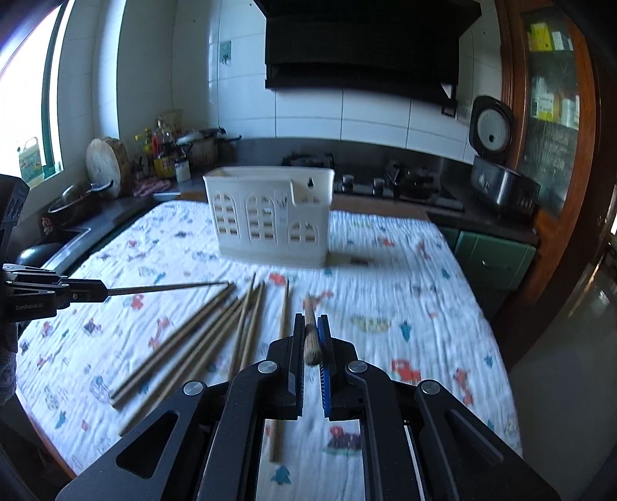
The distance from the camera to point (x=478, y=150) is 77 cm.
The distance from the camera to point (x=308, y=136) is 107 cm.
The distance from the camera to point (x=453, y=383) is 20 cm.
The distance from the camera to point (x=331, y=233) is 48 cm.
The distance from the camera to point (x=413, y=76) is 75 cm.
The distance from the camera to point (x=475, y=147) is 77 cm.
